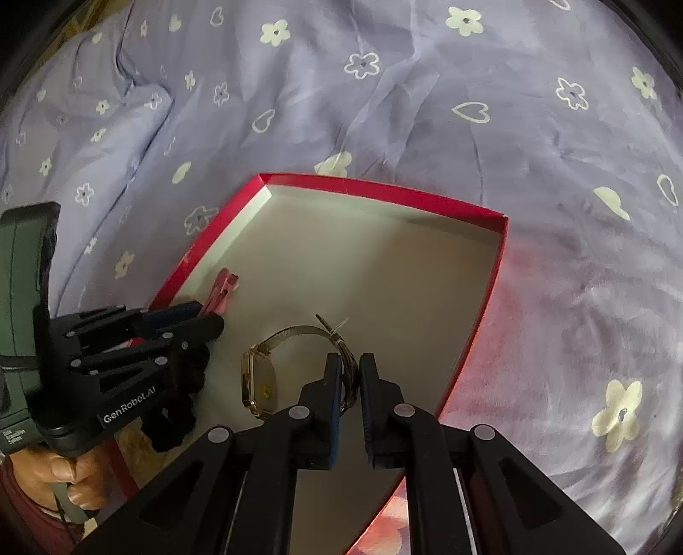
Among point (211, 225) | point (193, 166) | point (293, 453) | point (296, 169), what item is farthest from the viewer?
point (193, 166)

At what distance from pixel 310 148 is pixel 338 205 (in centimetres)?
9.5

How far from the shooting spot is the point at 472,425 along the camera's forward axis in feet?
0.335

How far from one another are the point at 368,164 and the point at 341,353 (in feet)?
0.517

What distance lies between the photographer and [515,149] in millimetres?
151

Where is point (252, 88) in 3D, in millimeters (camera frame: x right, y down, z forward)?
(-135, -287, 269)

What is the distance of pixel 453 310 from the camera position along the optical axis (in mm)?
129

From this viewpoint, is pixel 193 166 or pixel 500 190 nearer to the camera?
pixel 500 190

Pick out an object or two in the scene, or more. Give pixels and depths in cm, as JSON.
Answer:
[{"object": "gold watch", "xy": [256, 380], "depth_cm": 12.2}, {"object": "lilac flowered bedsheet", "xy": [427, 107], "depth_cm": 19.5}, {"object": "red box", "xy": [427, 201], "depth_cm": 14.9}, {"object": "pink hair clip", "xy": [224, 286], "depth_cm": 17.3}]

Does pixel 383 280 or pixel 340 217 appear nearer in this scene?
pixel 383 280

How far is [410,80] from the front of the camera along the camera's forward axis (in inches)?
8.17

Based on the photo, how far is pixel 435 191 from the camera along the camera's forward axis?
0.168 metres

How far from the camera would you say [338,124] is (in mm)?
228

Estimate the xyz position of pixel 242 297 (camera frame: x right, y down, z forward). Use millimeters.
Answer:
(-75, 4, 178)

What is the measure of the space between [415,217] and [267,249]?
0.364ft

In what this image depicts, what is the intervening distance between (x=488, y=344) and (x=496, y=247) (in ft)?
0.182

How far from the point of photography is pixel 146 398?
88mm

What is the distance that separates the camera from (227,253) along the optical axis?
208 millimetres
